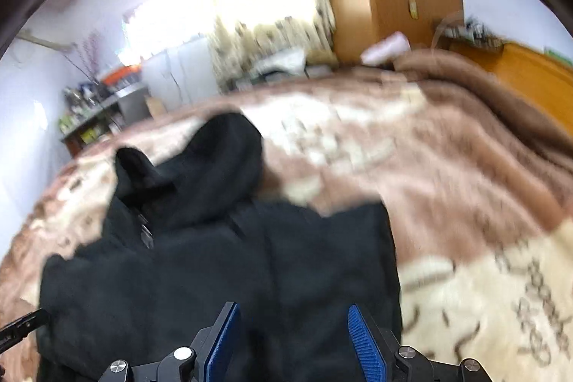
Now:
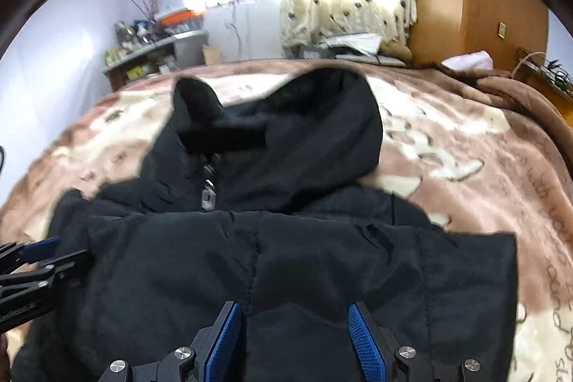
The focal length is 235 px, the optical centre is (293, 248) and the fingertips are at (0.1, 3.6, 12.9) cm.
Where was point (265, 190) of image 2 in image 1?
[179, 225]
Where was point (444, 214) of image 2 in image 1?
[340, 204]
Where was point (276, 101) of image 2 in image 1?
[189, 152]
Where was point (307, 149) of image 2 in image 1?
[206, 185]
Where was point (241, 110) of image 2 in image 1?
[167, 165]
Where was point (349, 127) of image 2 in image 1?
[233, 159]
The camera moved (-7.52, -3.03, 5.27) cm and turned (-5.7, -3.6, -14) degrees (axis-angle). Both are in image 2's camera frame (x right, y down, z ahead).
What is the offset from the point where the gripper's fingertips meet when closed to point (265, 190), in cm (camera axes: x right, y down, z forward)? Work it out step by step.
Same point in image 1: (179, 225)
Lens distortion: too large to triangulate
Depth ≈ 19.3 cm
Right of the camera ≈ -2.4 cm
Down from the camera ≈ -4.9 cm
From the fingertips = (right, down, depth) - fingertips = (-2.4, -4.9, 19.3) - (0.1, 3.6, 12.9) = (-2.5, -8.5, 6.4) cm
Between the fingers? no
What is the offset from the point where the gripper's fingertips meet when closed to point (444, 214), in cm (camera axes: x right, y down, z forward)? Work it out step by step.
Same point in image 1: (340, 204)
Lens distortion: too large to triangulate
Depth ≈ 23.2 cm
Right of the camera ≈ 17.8 cm
Down from the camera ≈ -4.0 cm
From the fingertips = (right, down, depth) - fingertips = (17.8, -4.0, 23.2) - (0.1, 3.6, 12.9) = (17.7, -7.6, 10.3) cm
Between the fingers? no
